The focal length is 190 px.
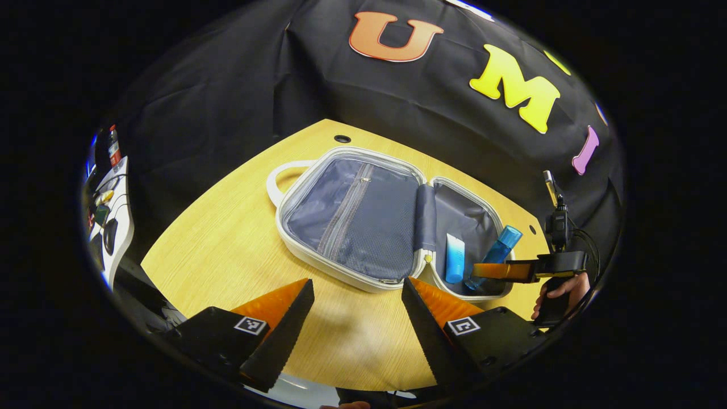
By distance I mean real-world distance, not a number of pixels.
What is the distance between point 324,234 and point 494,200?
2.176ft

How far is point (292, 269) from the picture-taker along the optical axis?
22.3cm

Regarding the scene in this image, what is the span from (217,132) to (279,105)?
11.19 inches

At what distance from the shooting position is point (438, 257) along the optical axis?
0.974ft

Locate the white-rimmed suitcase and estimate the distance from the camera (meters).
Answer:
(352, 267), 0.201 meters

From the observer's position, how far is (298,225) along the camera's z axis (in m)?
0.223

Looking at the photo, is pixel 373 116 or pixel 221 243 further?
pixel 373 116

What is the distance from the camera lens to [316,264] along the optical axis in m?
0.208

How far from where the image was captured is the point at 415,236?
25.6 cm

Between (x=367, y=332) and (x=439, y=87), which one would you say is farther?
(x=439, y=87)

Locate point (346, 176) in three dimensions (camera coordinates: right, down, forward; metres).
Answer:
(-0.029, -0.065, 0.329)

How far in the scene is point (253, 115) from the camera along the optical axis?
1.729 ft

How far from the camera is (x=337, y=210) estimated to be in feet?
0.876

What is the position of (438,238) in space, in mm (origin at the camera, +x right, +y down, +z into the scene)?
(150, 68, 331)

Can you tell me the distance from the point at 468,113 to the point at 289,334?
708 millimetres

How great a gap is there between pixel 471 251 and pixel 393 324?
24.5 cm

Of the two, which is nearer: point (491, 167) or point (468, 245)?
point (468, 245)

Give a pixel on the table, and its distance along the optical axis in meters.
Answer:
(227,238), 0.219 meters

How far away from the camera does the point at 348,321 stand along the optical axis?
19.2cm
